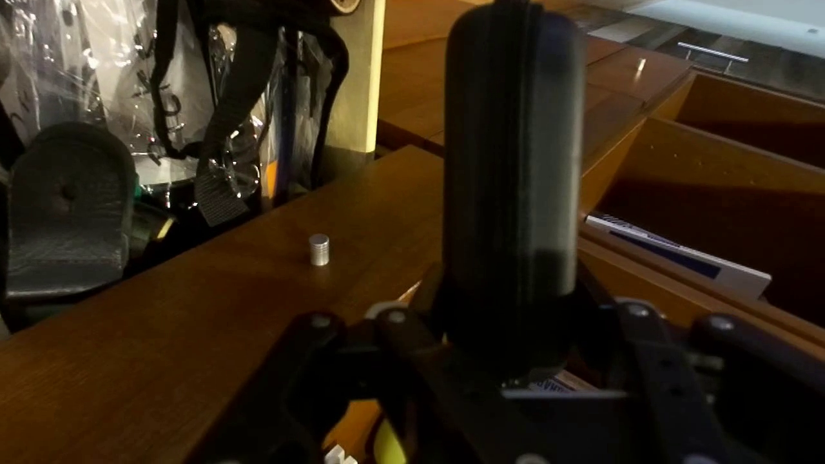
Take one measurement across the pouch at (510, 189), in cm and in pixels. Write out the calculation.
Actual span ≈ 4.0 cm
Edges: (443, 186), (578, 192)
Apparent span = √((578 - 443)² + (192 - 186)²) = 135 px
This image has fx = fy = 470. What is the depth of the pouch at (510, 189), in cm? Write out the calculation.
Distance from the camera = focal length × actual span / apparent span = 470 × 4.0 / 135 = 13.9 cm
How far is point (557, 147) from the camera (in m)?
0.133
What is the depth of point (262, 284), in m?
0.270
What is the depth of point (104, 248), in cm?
26.2
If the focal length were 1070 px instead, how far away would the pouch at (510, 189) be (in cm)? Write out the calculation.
Distance from the camera = focal length × actual span / apparent span = 1070 × 4.0 / 135 = 31.7 cm
